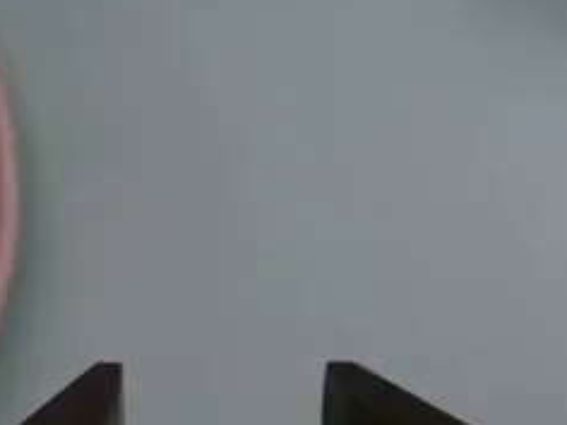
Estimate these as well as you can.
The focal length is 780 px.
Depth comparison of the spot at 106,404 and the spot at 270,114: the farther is the spot at 270,114.
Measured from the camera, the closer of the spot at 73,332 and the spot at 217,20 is the spot at 73,332.
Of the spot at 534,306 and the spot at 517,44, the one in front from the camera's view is the spot at 534,306.
